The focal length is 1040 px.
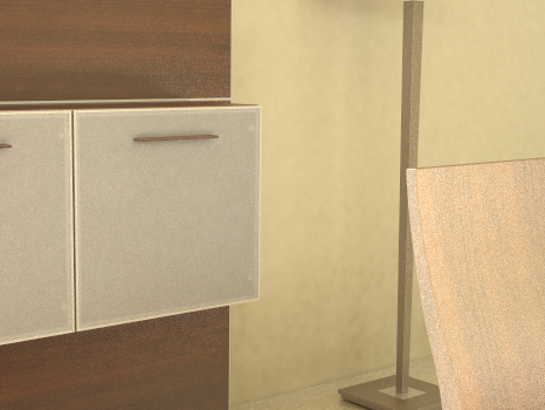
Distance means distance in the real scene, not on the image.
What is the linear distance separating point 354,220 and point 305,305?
368mm

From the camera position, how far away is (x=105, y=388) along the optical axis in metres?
3.13

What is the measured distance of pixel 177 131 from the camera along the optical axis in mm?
2782

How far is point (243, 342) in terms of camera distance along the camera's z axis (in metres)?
3.52

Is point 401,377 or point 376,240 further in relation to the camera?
point 376,240

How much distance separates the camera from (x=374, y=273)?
3.90 metres

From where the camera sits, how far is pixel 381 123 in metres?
3.84

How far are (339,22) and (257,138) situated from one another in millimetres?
862

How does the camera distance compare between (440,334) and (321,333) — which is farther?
(321,333)

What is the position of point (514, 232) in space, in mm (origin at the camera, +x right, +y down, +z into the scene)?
(343, 39, 1486)

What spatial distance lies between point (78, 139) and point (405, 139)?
4.21 feet

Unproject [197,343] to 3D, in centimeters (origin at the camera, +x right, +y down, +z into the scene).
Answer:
(-24, 45, 334)

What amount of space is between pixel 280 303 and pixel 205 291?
2.45ft

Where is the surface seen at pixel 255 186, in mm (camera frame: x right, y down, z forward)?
(-49, -52, 2981)

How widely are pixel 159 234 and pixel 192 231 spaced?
11cm

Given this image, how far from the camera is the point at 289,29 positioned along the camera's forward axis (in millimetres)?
3503

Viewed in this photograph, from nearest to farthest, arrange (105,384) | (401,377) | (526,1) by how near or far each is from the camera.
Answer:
1. (105,384)
2. (401,377)
3. (526,1)

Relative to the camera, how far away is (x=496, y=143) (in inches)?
169

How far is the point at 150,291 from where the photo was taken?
9.13 feet

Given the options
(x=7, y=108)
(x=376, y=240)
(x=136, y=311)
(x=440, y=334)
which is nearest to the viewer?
(x=440, y=334)

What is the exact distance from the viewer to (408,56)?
3433mm

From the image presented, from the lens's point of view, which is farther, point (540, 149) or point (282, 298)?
point (540, 149)

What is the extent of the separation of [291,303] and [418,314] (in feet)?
2.22
